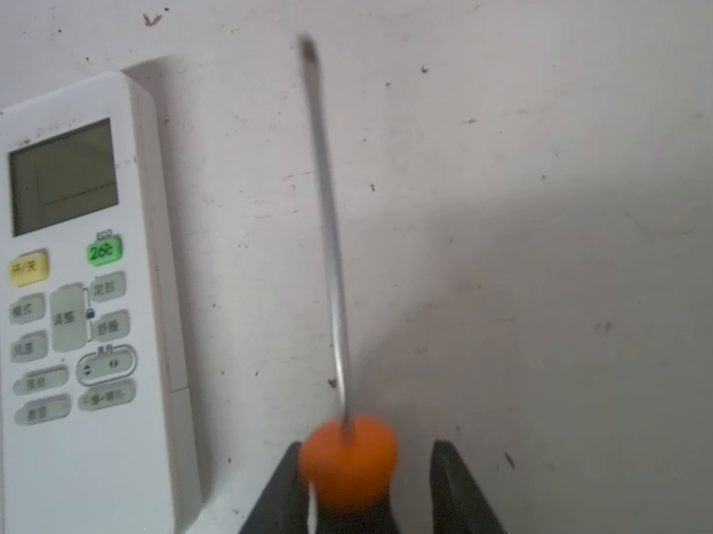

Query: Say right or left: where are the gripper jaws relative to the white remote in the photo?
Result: right
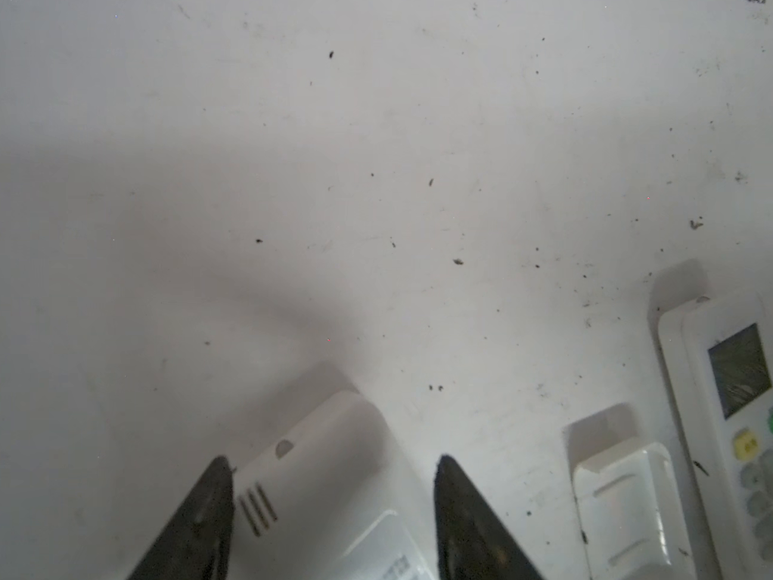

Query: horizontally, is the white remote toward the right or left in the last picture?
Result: right
